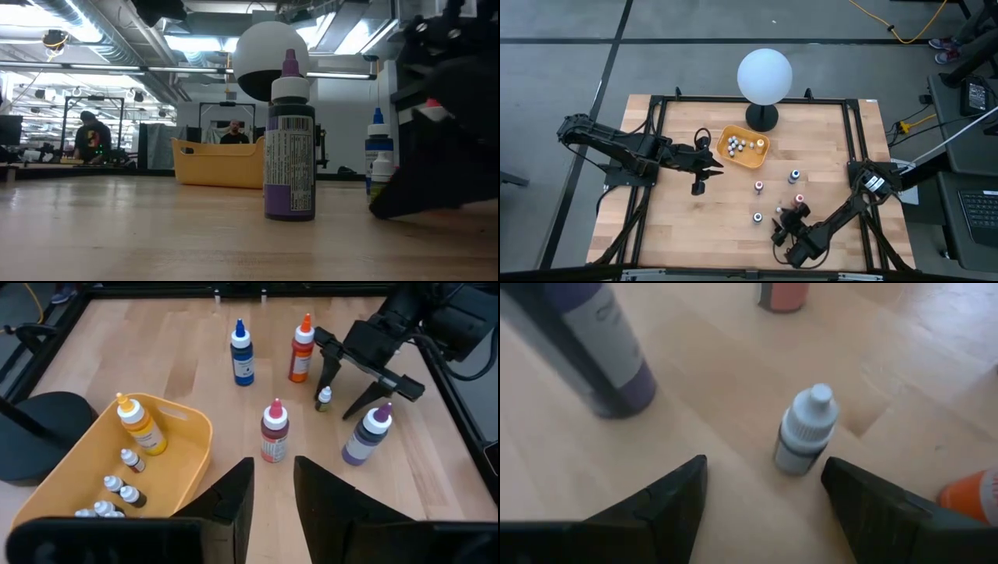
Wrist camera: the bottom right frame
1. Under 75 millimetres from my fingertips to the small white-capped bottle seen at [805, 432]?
Yes.
